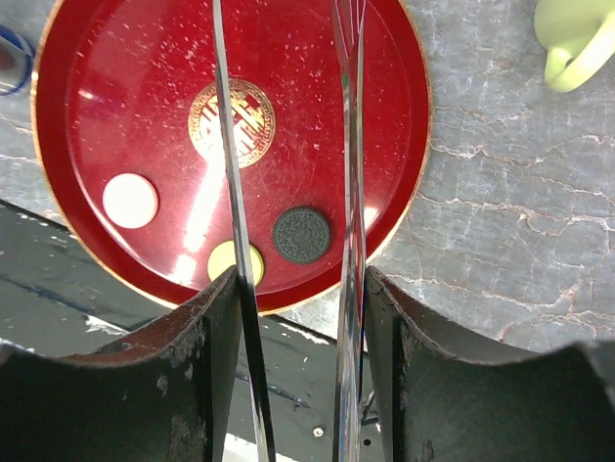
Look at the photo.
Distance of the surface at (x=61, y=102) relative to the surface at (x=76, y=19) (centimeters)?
~6.5cm
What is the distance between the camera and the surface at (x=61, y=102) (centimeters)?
~30.8cm
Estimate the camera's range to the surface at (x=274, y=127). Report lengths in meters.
~0.303m
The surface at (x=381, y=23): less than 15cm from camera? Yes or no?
no
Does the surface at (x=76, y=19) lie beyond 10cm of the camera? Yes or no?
yes
